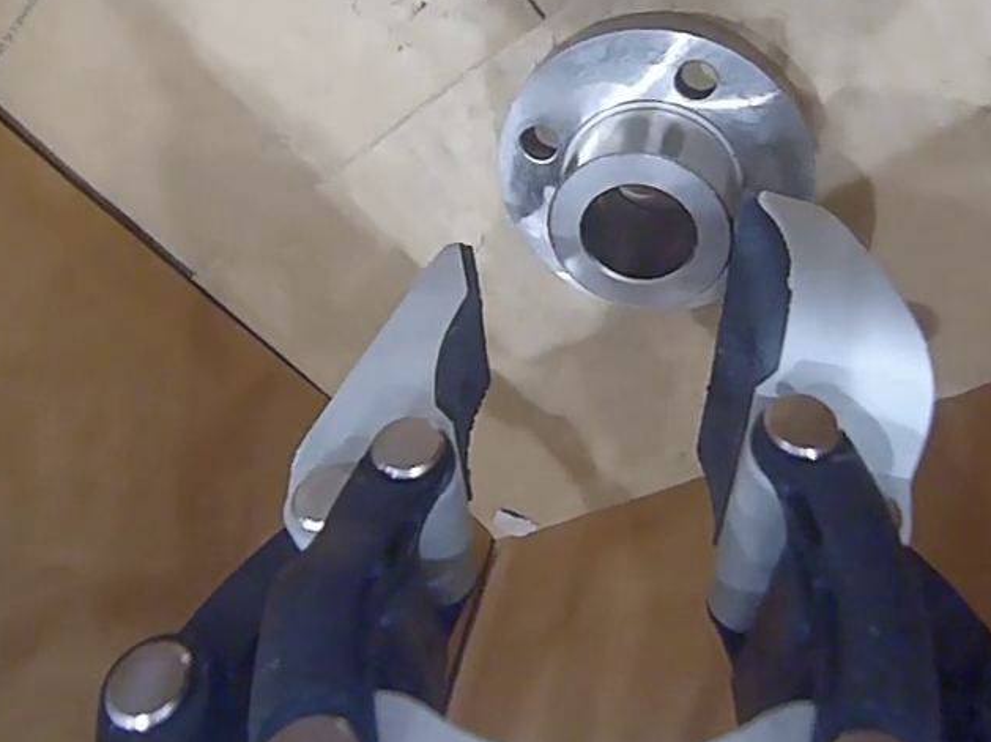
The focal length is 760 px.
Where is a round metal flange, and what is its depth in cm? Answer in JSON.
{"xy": [643, 128], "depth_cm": 12.5}
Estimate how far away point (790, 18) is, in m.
0.119
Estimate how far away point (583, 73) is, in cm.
12.6
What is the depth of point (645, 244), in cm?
12.8
